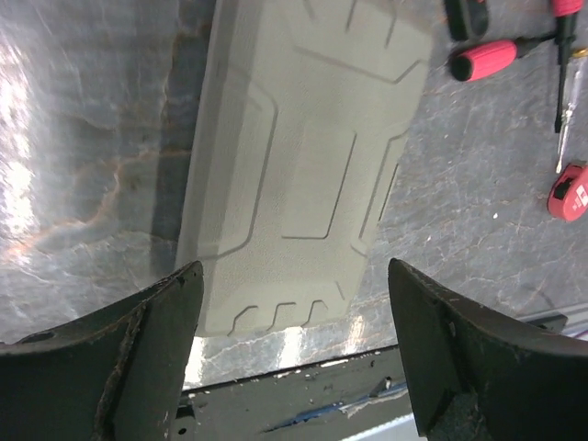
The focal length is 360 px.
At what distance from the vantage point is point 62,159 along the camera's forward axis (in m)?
0.177

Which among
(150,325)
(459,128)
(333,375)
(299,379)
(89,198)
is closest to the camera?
(150,325)

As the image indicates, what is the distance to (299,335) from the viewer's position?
12.07 inches

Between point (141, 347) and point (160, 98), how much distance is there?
14.1 cm

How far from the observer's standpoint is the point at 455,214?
347 millimetres

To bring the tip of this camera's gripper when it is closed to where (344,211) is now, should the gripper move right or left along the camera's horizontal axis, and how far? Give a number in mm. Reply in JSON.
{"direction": "right", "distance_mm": 28}

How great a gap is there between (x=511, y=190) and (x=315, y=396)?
293 millimetres

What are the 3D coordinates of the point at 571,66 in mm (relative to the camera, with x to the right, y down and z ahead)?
(260, -149, 342)

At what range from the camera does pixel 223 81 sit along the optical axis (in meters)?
0.159

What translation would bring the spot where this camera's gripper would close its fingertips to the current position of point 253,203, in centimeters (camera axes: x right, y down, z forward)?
(-2.1, -2.9, 3.4)

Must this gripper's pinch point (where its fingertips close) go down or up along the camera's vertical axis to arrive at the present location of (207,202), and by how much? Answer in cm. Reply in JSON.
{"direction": "up", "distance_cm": 2.9}

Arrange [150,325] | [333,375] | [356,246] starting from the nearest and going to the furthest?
[150,325] → [356,246] → [333,375]

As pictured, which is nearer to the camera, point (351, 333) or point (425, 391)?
point (425, 391)

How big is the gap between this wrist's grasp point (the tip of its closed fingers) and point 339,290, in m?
0.096

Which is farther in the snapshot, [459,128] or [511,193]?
[511,193]

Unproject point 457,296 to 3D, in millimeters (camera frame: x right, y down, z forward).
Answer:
(46, 22, 104)

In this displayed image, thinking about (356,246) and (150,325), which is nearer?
(150,325)

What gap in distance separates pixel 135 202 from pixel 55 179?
0.129ft

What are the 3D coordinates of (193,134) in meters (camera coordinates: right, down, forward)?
(-0.060, -0.049, 0.203)

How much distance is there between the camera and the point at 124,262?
0.211 metres

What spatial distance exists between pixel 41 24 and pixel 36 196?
0.259 feet

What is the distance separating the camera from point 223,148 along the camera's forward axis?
0.167 m

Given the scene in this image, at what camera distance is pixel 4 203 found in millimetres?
172

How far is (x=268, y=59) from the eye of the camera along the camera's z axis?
0.521 feet

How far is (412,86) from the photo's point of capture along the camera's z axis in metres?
0.203

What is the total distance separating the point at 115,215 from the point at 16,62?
0.082m

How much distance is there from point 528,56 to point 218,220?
12.31 inches
